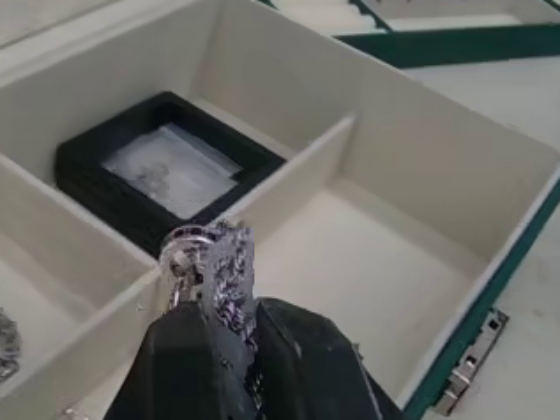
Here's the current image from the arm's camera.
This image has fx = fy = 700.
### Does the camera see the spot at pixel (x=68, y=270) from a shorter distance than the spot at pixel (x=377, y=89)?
Yep.

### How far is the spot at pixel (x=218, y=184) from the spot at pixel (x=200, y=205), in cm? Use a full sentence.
The segment joining the spot at pixel (x=218, y=184) and the spot at pixel (x=200, y=205) has a length of 1.6 cm.

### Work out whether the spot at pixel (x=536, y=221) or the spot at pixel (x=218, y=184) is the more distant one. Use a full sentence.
Of the spot at pixel (x=536, y=221) and the spot at pixel (x=218, y=184), the one with the larger depth is the spot at pixel (x=218, y=184).

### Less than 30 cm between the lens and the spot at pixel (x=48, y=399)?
Yep.

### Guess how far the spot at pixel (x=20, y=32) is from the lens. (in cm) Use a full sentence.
The depth at the spot at pixel (x=20, y=32) is 25.8 cm.

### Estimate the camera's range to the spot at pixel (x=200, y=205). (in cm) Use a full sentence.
The spot at pixel (x=200, y=205) has a depth from the camera of 27.6 cm.

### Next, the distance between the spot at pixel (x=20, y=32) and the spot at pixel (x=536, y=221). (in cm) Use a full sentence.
The 3D distance between the spot at pixel (x=20, y=32) and the spot at pixel (x=536, y=221) comes to 19.6 cm.

